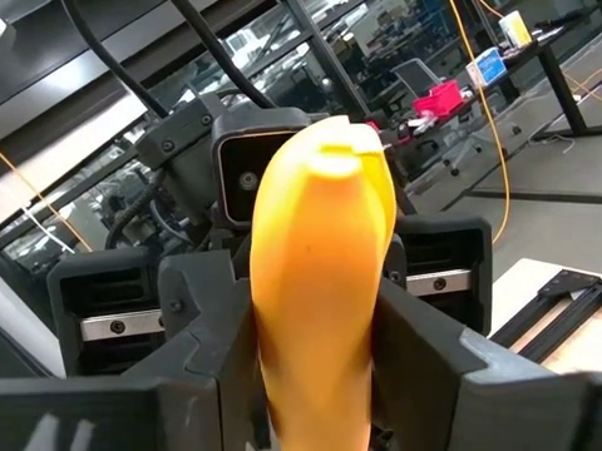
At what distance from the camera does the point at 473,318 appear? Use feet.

0.6

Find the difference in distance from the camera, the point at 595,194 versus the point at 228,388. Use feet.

7.2

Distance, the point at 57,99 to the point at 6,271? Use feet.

4.6

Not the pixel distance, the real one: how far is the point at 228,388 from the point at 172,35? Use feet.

11.6

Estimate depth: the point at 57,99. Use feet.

9.4

